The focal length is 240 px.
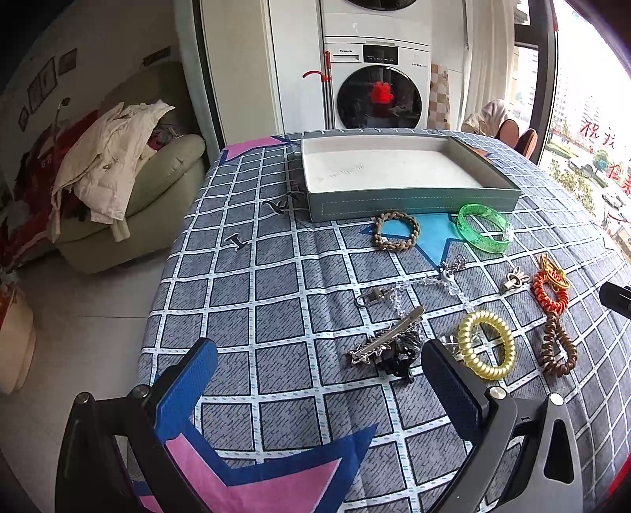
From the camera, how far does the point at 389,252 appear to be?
0.221 m

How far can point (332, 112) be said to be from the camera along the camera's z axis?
1.002 m

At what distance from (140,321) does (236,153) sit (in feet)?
2.874

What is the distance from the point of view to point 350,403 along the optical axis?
0.444 ft

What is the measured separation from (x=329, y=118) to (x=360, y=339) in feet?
3.826

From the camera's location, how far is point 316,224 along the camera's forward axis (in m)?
0.256

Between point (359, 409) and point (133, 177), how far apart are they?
1.047 meters

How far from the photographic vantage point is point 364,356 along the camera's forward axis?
0.499ft

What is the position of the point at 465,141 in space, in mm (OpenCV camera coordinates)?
(370, -323, 465)

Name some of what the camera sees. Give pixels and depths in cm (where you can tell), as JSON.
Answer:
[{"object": "washing machine", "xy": [379, 87], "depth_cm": 102.9}, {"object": "empty grey-green box", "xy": [410, 199], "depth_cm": 24.2}, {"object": "yellow coil tie", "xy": [487, 345]}, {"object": "braided tan bracelet", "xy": [396, 231]}, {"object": "clear bead chain", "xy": [418, 286]}, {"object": "silver spiked hair clip", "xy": [385, 343], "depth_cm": 15.5}]

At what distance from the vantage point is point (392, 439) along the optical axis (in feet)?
0.379

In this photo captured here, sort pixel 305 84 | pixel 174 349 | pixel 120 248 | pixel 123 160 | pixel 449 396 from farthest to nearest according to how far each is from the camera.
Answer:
pixel 305 84, pixel 120 248, pixel 123 160, pixel 174 349, pixel 449 396

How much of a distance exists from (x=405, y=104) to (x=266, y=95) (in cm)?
79.5

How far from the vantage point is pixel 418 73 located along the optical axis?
95.2 cm

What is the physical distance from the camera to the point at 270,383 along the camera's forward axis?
0.492 feet

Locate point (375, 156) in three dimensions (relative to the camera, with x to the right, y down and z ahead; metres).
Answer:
(0.096, -0.192, 0.372)

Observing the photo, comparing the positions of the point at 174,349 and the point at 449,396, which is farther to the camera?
the point at 174,349

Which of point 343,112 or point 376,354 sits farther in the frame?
point 343,112
